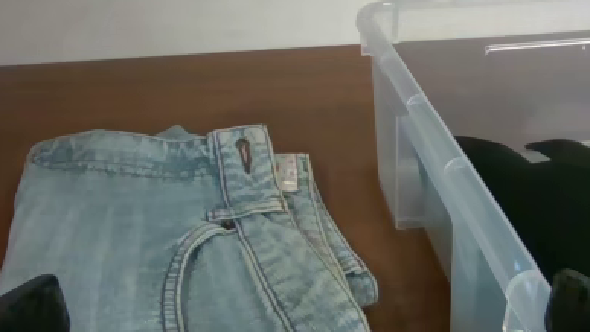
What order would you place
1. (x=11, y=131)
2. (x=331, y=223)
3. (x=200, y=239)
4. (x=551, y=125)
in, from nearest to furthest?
(x=200, y=239) < (x=331, y=223) < (x=551, y=125) < (x=11, y=131)

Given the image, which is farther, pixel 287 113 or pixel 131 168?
pixel 287 113

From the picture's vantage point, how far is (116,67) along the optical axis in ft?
1.942

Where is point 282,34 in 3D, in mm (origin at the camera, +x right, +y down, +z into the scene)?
(-15, -164, 604)

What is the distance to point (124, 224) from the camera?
12.59 inches

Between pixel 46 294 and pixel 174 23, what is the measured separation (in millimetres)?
542

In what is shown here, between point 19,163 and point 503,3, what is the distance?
0.416m

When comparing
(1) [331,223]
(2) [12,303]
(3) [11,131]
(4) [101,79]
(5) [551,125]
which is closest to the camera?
(2) [12,303]

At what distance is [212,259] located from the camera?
0.978 feet

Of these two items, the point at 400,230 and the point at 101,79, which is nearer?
the point at 400,230

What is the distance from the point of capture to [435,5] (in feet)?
1.086

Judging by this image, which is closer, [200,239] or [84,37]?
[200,239]

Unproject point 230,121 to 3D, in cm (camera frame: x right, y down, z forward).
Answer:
(-6.2, -4.4, 48.3)

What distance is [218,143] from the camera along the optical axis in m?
0.365

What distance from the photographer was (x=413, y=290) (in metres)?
0.311

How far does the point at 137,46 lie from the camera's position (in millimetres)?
604

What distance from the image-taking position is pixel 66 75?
1.909 feet

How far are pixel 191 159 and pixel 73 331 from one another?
0.147 m

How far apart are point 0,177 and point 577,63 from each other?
476 millimetres

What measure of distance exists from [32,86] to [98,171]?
28.6 cm

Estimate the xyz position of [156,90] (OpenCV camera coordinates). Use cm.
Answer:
(-15.1, -8.3, 54.0)

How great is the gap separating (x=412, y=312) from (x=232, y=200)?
134 mm

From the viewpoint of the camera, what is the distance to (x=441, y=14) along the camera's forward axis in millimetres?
336
